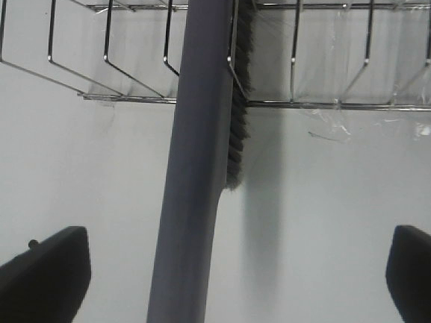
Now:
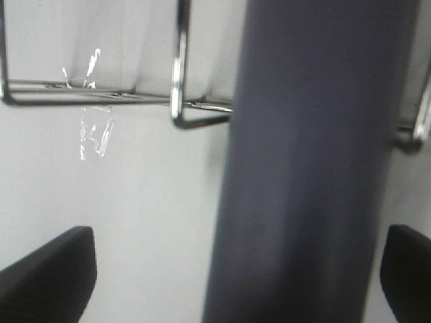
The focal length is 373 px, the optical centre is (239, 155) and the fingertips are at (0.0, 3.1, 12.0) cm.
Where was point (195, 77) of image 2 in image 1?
[164, 87]
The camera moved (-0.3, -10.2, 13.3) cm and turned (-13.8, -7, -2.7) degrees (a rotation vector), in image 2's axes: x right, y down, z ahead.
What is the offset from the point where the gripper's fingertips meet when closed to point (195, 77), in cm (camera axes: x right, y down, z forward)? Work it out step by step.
Match in image 1: (164, 87)
Lens distortion: small
With the camera's turn undone = (164, 87) rotated by (13.8, 7, 2.7) degrees = (212, -13)
Shift in y = -13 - 77 = -90 px
Pixels from centre = -13 - 155 = -168 px
Depth = (focal length * move down - pixels from centre * move ahead) / shift = (373 * (-10.2) - (-168) * 13.3) / (-90) = (-3804.6 - (-2234.4)) / (-90) = -1570.2 / (-90) = 17.4 cm
Right of the camera = (x - centre x) * depth / focal length = (195 - 239) * 17.4 / 373 = -2.1 cm
Down from the camera = (y - centre y) * depth / focal length = (77 - 155) * 17.4 / 373 = -3.6 cm
From the fingertips = (right, down, depth) - fingertips = (-2.1, -3.6, 17.4) - (0.0, 3.1, 12.0) = (-2.1, -6.7, 5.4) cm
Between the fingers? no
